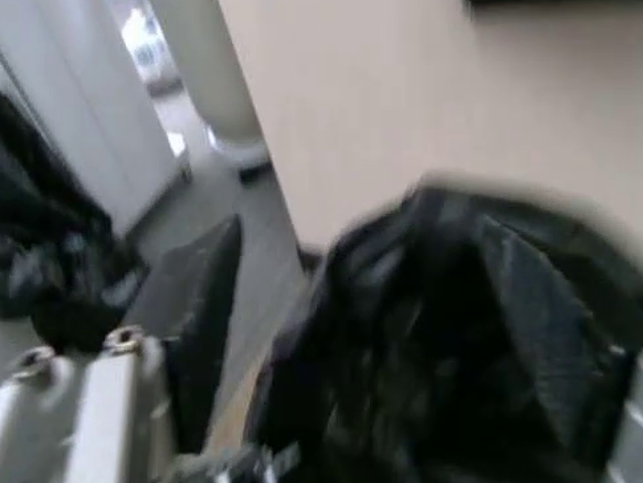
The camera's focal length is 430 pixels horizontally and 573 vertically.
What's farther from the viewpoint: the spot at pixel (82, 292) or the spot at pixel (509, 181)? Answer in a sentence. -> Out of the spot at pixel (82, 292) and the spot at pixel (509, 181), the one further from the camera is the spot at pixel (82, 292).
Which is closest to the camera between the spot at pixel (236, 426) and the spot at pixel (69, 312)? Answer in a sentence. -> The spot at pixel (236, 426) and the spot at pixel (69, 312) differ in depth, and the closer of them is the spot at pixel (236, 426).
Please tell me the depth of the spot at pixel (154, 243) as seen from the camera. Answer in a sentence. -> The distance between the camera and the spot at pixel (154, 243) comes out to 124.9 cm.
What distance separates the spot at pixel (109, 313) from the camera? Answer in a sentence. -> From the viewpoint of this photo, the spot at pixel (109, 313) is 93.8 cm away.
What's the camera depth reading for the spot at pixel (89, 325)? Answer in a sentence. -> The spot at pixel (89, 325) has a depth from the camera of 93.8 cm.
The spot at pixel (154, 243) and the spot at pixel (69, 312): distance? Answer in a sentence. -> Taking depth into account, the spot at pixel (154, 243) and the spot at pixel (69, 312) are 35.3 cm apart.
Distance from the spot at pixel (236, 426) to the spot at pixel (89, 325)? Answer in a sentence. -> The direct distance between the spot at pixel (89, 325) and the spot at pixel (236, 426) works out to 41.6 cm.
